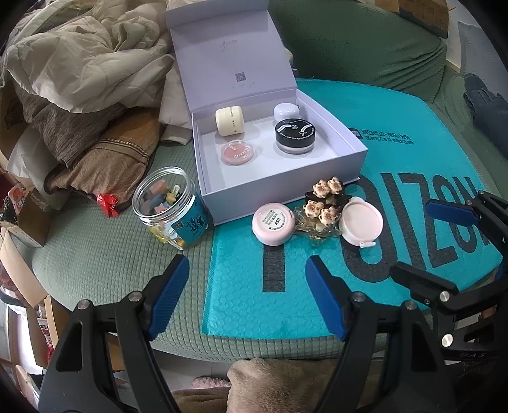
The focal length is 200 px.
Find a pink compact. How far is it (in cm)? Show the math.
Location: (274, 220)
Edge pixels: (273, 203), (273, 246)
Size in the image = 246 − 203 = 43 px
Physical size ≈ 4.9 cm
Depth = focal length × physical size / size in the image = 200 × 4.9 / 43 = 22.8 cm
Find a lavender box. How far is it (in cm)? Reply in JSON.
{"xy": [231, 59], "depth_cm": 30.1}
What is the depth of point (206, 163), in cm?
31.0
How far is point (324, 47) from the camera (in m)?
0.418
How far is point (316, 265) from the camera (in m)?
0.098
